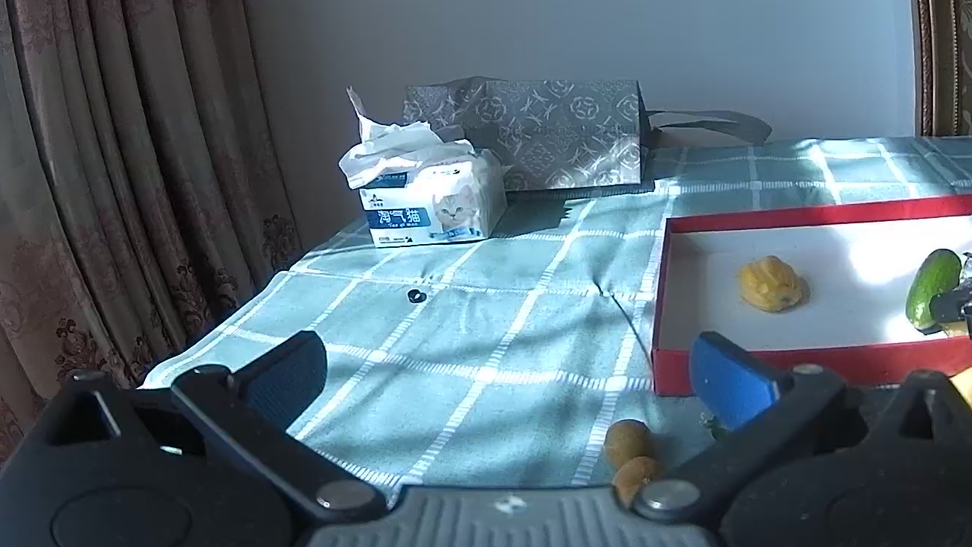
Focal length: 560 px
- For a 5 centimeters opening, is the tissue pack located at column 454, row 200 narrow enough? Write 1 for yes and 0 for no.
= 0
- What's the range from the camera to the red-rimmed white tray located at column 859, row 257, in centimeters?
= 37.2
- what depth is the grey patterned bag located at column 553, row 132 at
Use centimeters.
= 62.3
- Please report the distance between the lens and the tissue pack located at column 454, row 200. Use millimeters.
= 542
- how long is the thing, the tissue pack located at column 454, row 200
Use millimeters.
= 148
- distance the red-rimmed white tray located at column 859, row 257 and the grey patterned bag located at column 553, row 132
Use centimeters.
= 35.8
